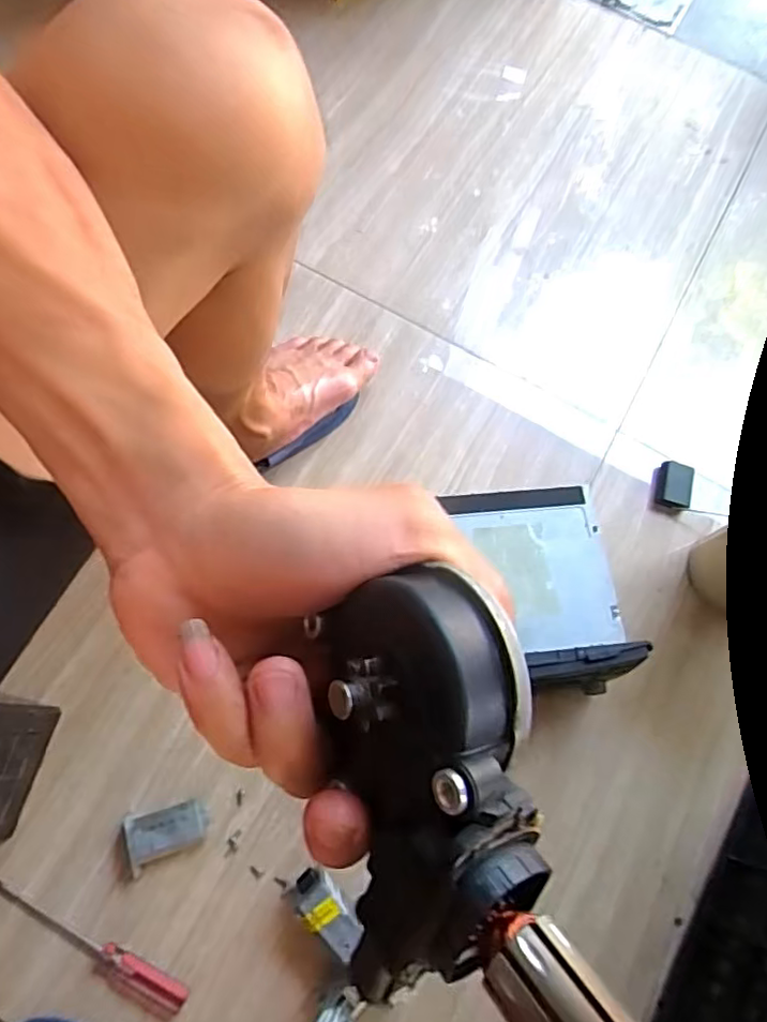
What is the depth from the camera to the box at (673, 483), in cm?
72.3
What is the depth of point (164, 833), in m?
0.568
